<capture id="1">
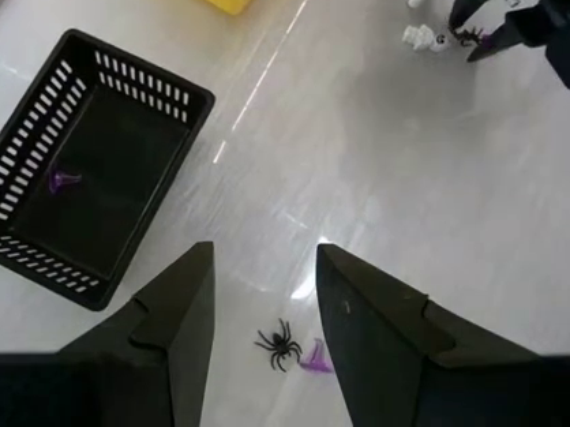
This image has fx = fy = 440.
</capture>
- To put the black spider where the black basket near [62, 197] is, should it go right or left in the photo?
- left
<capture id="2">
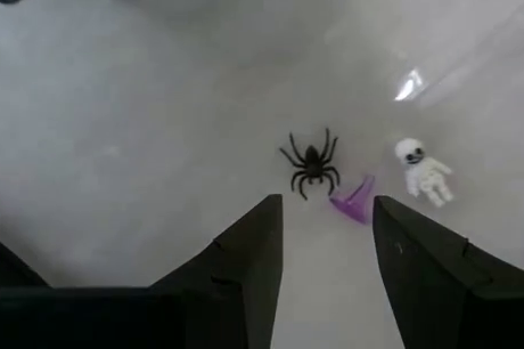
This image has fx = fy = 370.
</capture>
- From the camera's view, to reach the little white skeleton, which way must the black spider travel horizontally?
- right
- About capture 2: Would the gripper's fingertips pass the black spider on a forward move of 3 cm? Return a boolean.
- false
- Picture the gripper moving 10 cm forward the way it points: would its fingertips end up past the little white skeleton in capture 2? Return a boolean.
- true
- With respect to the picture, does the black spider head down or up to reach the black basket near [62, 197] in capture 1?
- up
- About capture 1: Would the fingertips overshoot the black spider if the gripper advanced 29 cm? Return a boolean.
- true
